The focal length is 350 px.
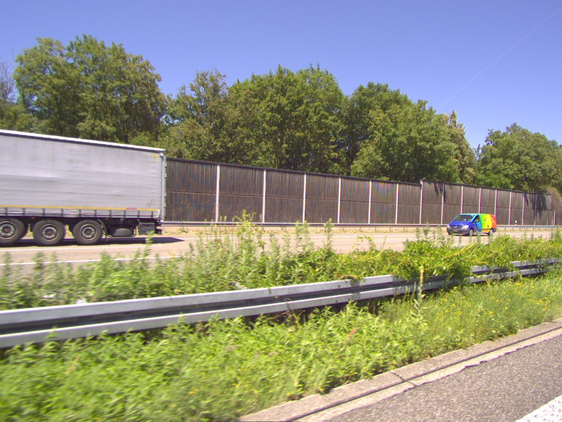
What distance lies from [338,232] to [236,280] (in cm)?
2190

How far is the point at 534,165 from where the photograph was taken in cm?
5604

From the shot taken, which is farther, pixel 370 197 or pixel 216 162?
pixel 370 197

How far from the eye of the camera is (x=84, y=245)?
12608 mm

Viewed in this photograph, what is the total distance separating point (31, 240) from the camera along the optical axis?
556 inches

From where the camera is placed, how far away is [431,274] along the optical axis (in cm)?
558

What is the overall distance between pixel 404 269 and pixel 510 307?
1652mm

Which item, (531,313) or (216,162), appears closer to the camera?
(531,313)

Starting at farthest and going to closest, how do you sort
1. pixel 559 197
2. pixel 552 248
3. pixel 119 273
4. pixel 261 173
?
pixel 559 197
pixel 261 173
pixel 552 248
pixel 119 273

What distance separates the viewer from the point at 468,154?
6732cm

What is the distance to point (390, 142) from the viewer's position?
3753cm

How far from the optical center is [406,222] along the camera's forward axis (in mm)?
34233

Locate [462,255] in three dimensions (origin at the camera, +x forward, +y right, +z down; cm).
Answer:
(626, 320, 75)

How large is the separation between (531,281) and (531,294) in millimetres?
955

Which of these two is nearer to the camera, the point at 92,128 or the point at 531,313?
the point at 531,313

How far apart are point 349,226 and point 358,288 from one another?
28.6 metres

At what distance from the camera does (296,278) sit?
4396 mm

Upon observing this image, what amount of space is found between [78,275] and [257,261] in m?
2.07

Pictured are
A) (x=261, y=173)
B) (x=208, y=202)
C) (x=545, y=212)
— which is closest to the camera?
(x=208, y=202)

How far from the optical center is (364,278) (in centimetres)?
479

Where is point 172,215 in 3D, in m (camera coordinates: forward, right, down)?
(15.23, -4.84, 0.20)

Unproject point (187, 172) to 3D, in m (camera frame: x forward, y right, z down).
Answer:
(15.52, -4.26, -1.69)

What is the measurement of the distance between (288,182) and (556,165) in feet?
202
